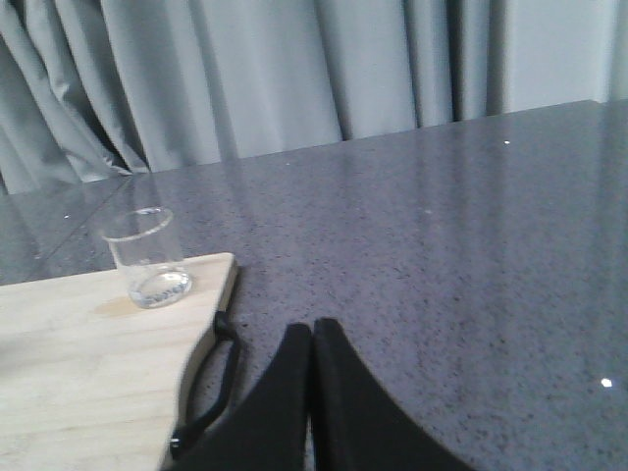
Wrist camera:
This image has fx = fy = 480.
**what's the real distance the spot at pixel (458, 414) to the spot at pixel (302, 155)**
Approximately 49 cm.

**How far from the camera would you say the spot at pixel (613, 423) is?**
Approximately 22 cm.

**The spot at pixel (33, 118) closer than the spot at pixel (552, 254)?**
No.

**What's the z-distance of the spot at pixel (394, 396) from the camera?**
Approximately 26 cm.

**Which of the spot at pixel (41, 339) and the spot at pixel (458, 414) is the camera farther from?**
The spot at pixel (41, 339).

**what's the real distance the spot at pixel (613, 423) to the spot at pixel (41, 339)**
Approximately 35 cm.

